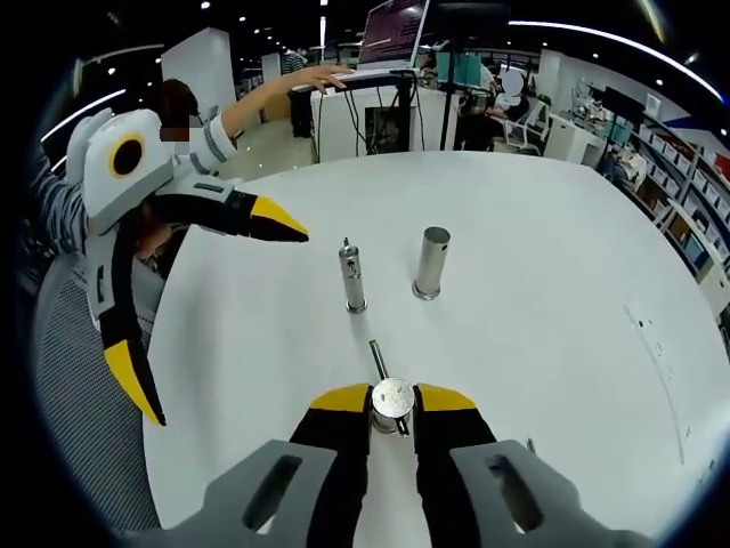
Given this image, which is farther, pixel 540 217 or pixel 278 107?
pixel 278 107

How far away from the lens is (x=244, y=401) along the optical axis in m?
0.147

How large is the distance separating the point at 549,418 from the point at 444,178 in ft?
1.184

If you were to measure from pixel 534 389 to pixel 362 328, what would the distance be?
0.500 ft

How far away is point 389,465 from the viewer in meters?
0.123

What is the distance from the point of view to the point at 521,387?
0.152m

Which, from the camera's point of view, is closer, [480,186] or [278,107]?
[480,186]

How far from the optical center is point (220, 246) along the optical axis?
26.5 cm

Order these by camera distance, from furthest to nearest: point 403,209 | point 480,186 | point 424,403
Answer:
point 480,186 > point 403,209 > point 424,403

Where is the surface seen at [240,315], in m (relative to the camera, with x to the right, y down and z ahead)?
(-0.131, 0.034, 0.198)

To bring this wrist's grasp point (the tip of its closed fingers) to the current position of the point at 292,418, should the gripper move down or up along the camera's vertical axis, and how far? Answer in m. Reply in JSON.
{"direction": "down", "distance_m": 0.037}

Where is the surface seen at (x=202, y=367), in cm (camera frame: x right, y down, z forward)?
(-15.7, 7.8, 16.1)

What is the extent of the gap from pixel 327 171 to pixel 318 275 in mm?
240

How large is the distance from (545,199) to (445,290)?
0.314 metres

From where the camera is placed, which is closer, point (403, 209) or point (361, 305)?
point (361, 305)

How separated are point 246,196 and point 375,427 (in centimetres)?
18.5

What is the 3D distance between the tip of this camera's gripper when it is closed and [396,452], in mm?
53

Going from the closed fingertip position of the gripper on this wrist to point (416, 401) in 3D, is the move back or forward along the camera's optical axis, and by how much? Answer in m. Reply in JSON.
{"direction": "back", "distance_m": 0.027}

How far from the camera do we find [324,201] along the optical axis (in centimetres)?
31.7

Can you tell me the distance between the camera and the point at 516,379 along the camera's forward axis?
0.157m

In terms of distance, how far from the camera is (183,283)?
0.734 feet

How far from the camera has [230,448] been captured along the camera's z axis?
0.120 m

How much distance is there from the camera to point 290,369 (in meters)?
0.168

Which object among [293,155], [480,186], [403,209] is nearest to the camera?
[403,209]

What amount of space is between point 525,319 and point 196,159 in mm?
565

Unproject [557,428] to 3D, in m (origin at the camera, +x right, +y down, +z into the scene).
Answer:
(0.141, 0.119, 0.124)

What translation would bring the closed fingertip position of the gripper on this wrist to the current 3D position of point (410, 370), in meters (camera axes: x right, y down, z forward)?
(0.019, 0.006, 0.043)
